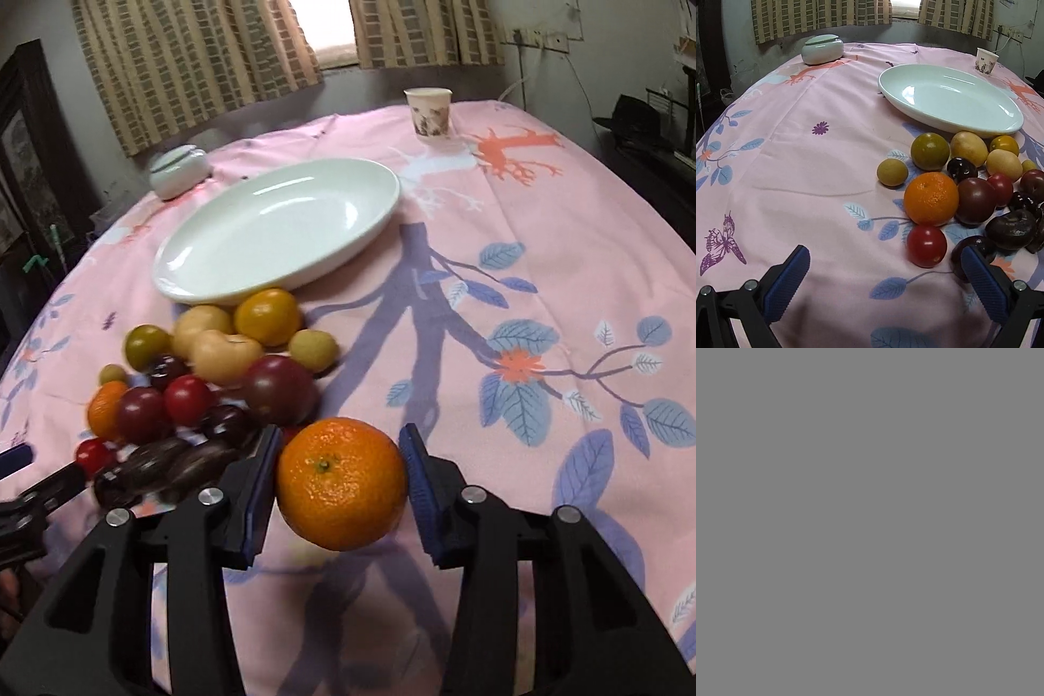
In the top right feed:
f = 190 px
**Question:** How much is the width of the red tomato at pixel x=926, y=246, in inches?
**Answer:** I'd estimate 1.2 in.

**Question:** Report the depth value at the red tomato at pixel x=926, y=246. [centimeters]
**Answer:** 12.1 cm or so.

